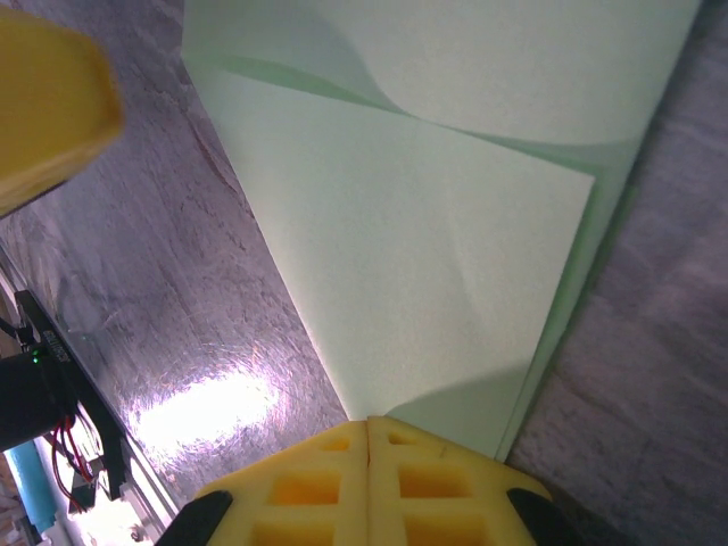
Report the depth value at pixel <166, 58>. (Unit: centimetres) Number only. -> 11.7
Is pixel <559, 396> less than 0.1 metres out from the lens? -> Yep
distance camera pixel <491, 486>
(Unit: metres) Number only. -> 0.064
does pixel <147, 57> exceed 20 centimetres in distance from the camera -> Nope
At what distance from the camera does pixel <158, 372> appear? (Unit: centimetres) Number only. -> 18.6
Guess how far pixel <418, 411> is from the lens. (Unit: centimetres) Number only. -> 8.4
